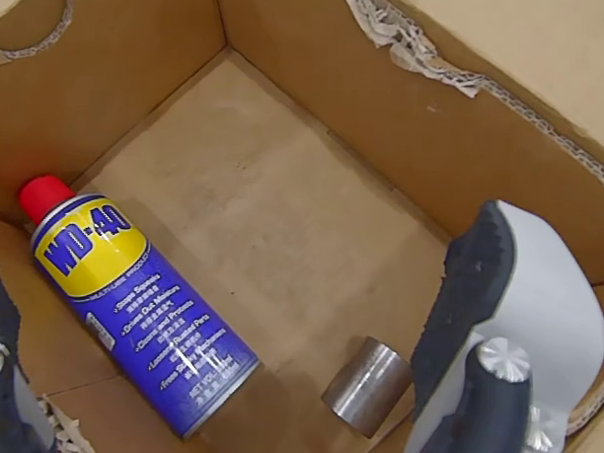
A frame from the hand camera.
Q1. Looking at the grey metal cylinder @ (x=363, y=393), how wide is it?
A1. To grasp the grey metal cylinder @ (x=363, y=393), the gripper must open about 0.038 m.

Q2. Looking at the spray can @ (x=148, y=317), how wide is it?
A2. To grasp the spray can @ (x=148, y=317), the gripper must open about 0.059 m.

